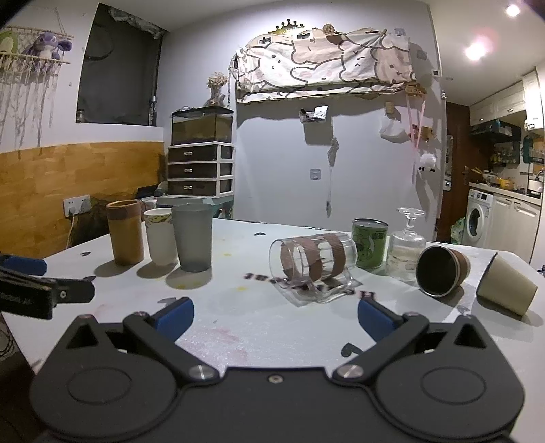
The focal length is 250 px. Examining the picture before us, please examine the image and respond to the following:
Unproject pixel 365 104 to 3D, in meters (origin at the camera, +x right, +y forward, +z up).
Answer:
(0.427, 1.063, 0.643)

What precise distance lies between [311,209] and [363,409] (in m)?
1.282

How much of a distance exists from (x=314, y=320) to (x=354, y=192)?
1019 mm

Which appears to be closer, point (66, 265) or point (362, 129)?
point (66, 265)

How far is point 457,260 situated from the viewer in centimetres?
30.6

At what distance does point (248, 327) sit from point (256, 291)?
9.0 centimetres

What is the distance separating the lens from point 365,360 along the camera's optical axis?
60mm

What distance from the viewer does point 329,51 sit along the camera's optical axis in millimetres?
1011

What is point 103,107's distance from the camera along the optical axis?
3.366 feet

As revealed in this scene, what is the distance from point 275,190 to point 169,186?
23.05 inches

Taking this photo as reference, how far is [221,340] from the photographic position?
0.259 meters

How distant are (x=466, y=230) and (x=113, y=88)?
3.558 metres

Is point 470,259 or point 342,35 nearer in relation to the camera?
point 470,259

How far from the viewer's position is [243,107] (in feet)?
4.141

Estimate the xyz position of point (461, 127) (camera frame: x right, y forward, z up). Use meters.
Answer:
(2.349, 2.383, 1.400)

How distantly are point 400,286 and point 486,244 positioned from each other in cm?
246.4

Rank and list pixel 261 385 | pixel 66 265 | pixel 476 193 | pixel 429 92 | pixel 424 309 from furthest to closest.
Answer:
pixel 476 193
pixel 429 92
pixel 66 265
pixel 424 309
pixel 261 385

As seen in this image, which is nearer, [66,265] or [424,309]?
[424,309]

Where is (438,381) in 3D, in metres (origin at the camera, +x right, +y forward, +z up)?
(0.039, 0.045, -0.035)

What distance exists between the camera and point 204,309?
315 millimetres

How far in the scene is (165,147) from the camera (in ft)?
4.861

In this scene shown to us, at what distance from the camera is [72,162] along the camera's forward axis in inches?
34.40

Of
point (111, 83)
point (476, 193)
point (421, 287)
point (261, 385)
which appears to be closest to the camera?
point (261, 385)
